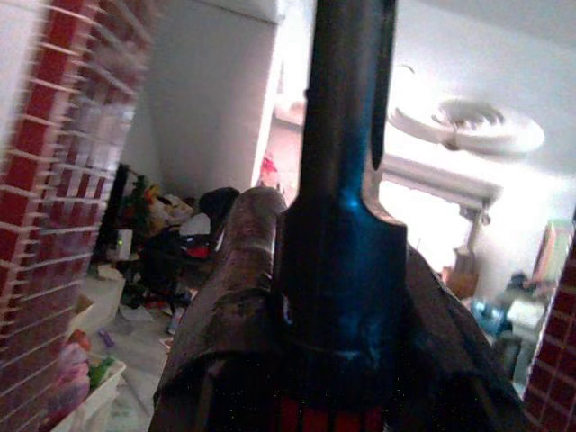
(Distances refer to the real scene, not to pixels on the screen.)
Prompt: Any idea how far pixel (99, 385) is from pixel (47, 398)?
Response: roughly 42 centimetres

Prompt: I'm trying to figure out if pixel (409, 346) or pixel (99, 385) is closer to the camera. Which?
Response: pixel (409, 346)

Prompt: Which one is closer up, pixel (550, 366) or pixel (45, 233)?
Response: pixel (45, 233)

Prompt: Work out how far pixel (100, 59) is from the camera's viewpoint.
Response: roughly 49 centimetres

